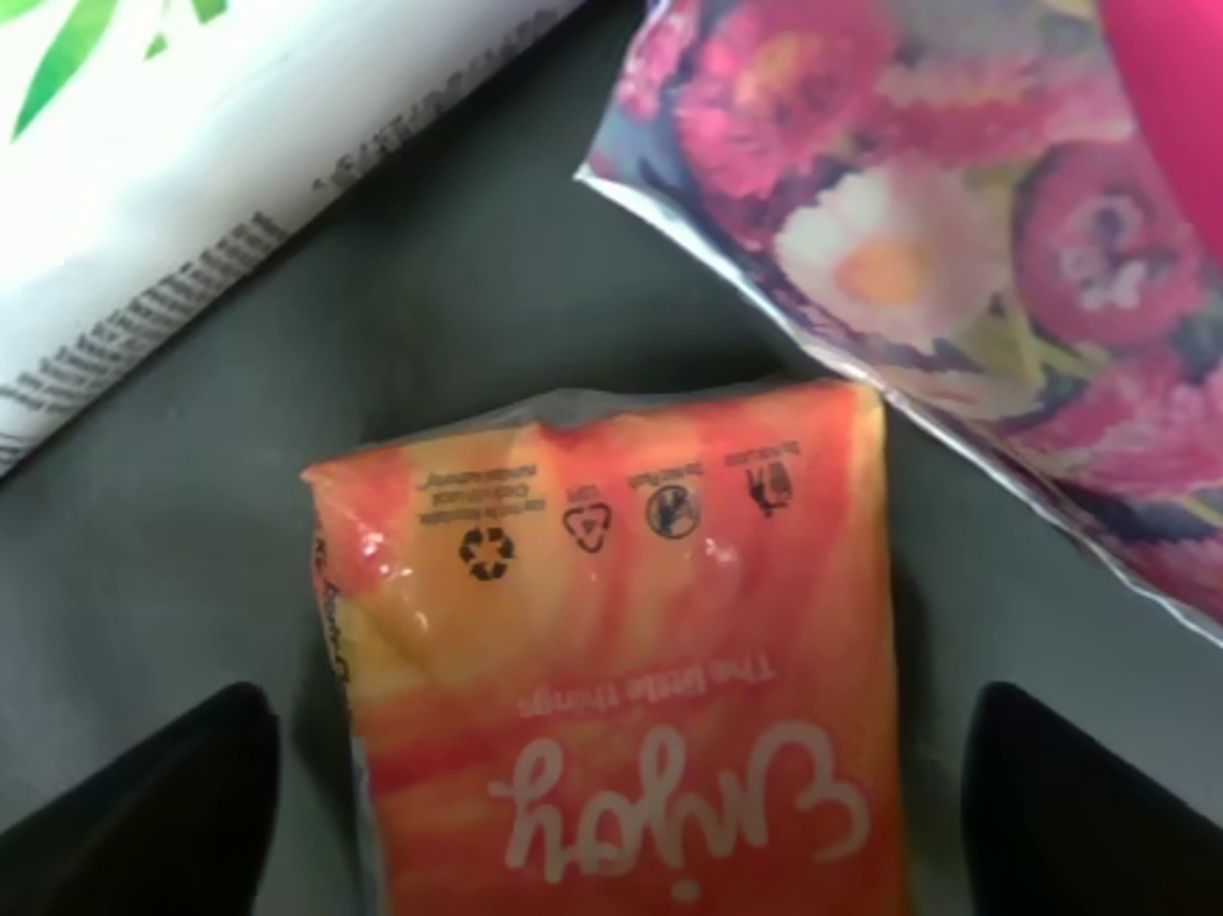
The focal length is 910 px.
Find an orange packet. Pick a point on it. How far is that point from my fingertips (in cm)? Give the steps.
Where the fingertips would meet: pixel (596, 736), depth: about 9.5 cm
Orange packet: pixel (604, 640), depth: about 8.5 cm
Forward = object depth - fingertip depth = 8.5 - 9.5 = -1.0 cm
Right of the fingertips: about 0.1 cm
Down from the fingertips: about -1.3 cm
Total distance = sqrt(forward^2 + right^2 + down^2) = sqrt((-1.0)^2 + 0.1^2 + (-1.3)^2) = 1.6 cm
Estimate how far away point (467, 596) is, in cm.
8.5
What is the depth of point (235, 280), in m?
0.11
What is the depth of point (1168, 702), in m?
0.11
